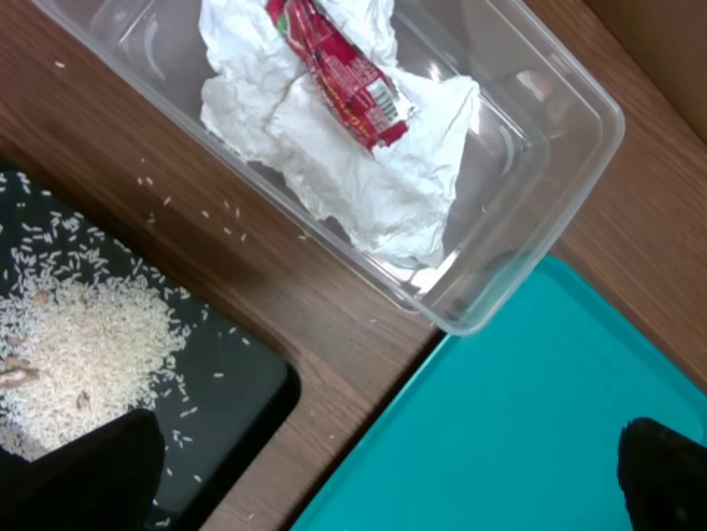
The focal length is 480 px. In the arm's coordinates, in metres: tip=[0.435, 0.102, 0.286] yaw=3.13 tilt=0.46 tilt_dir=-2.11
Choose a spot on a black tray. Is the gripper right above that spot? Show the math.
Black tray: pixel (246, 400)
Spot straight below the gripper: (304, 284)
Offset right in the picture ≈ -0.045 m
Offset up in the picture ≈ -0.090 m
Picture right, in the arm's axes = (cos(yaw), sin(yaw)) = (cos(3.13), sin(3.13)) = (-1.000, 0.012)
Picture up, in the arm's axes = (-sin(yaw), cos(yaw)) = (-0.012, -1.000)
Move = offset right * picture right + offset up * picture up = -0.045 * (-1.000, 0.012) + (-0.090) * (-0.012, -1.000) = (0.046, 0.089) m
New position = tip + move = (0.435, 0.102) + (0.046, 0.089) = (0.481, 0.191) m
Length of the move = sqrt(0.046^2 + 0.089^2) = 0.100 m
Lined up (within 0.02 m)? 0.100 >= 0.02, so no
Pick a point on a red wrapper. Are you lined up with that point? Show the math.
Red wrapper: pixel (370, 105)
Spot straight below the gripper: (304, 284)
Offset right in the picture ≈ 0.044 m
Offset up in the picture ≈ 0.133 m
Picture right, in the arm's axes = (cos(yaw), sin(yaw)) = (cos(3.13), sin(3.13)) = (-1.000, 0.012)
Picture up, in the arm's axes = (-sin(yaw), cos(yaw)) = (-0.012, -1.000)
Move = offset right * picture right + offset up * picture up = 0.044 * (-1.000, 0.012) + 0.133 * (-0.012, -1.000) = (-0.046, -0.132) m
New position = tip + move = (0.435, 0.102) + (-0.046, -0.132) = (0.389, -0.030) m
Length of the move = sqrt((-0.046)^2 + (-0.132)^2) = 0.140 m
Lined up (within 0.02 m)? 0.140 >= 0.02, so no
